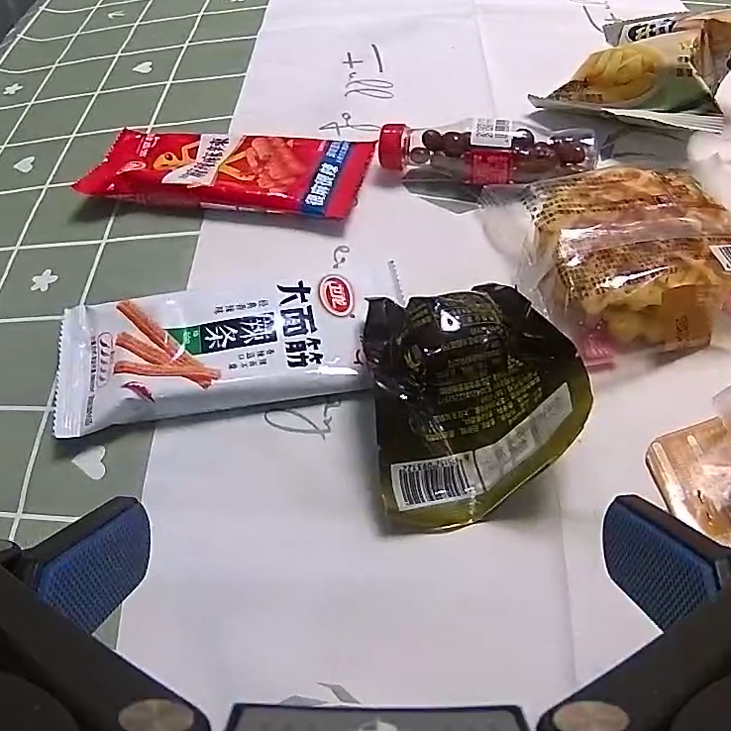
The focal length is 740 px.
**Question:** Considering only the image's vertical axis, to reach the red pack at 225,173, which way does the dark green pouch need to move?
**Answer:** up

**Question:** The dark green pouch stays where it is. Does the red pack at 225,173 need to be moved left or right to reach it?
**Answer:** right

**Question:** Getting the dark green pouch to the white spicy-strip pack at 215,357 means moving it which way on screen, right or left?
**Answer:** left

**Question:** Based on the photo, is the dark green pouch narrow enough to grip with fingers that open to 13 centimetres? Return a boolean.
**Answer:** true

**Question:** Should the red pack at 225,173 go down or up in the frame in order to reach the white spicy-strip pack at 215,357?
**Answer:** down

